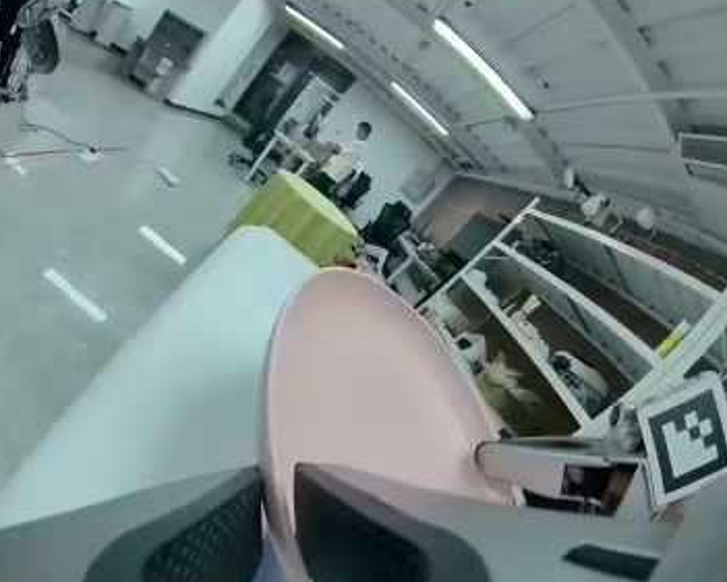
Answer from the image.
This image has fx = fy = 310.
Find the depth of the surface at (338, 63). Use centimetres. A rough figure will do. About 544 cm from the camera.
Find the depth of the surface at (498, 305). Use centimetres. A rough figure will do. About 253 cm from the camera.
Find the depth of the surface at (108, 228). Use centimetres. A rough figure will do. About 131 cm from the camera.
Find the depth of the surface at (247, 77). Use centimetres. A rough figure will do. About 540 cm from the camera.
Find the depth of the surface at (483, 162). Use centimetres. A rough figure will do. About 562 cm from the camera.
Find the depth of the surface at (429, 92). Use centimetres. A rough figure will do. About 517 cm from the camera.
